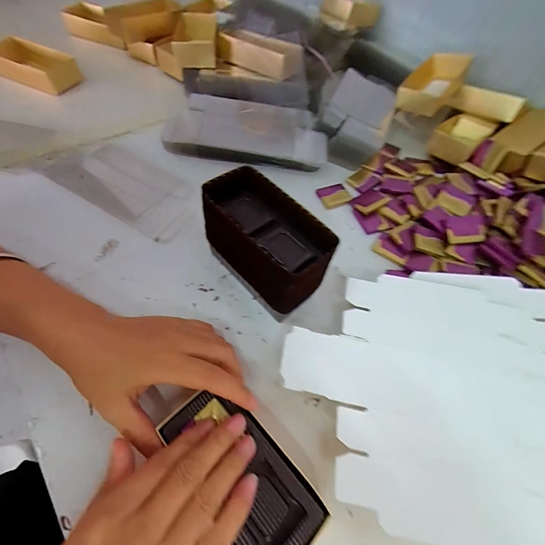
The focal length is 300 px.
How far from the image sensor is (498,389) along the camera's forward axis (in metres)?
0.24

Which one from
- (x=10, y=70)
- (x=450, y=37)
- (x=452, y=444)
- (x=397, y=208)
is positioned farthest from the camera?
(x=450, y=37)

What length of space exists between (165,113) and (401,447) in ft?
1.54

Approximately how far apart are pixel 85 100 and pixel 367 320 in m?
0.50

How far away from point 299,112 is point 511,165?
0.936ft

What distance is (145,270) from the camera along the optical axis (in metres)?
0.30

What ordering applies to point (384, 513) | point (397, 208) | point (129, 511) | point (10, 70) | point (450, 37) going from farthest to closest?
1. point (450, 37)
2. point (10, 70)
3. point (397, 208)
4. point (384, 513)
5. point (129, 511)

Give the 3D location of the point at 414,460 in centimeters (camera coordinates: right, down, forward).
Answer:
(9.9, 13.2, 20.8)

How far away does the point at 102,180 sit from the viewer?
35.1 cm

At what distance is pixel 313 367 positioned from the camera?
0.24 metres

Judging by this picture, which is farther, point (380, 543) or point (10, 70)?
point (10, 70)

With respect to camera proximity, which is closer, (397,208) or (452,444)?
(452,444)

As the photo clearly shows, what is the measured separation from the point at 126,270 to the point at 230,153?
191 mm

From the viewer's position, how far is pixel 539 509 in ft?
0.66

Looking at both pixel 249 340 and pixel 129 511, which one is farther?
pixel 249 340

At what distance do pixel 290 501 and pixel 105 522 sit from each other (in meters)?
0.11

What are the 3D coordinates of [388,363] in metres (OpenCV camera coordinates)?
(0.097, 0.076, 0.247)

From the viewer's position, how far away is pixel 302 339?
0.817ft

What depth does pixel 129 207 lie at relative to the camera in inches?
13.41

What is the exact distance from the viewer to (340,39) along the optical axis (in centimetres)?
45.9

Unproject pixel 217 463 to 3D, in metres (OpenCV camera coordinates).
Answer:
(-0.033, 0.115, 0.179)

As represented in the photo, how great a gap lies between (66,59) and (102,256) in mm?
330

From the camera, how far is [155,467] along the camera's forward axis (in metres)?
0.17
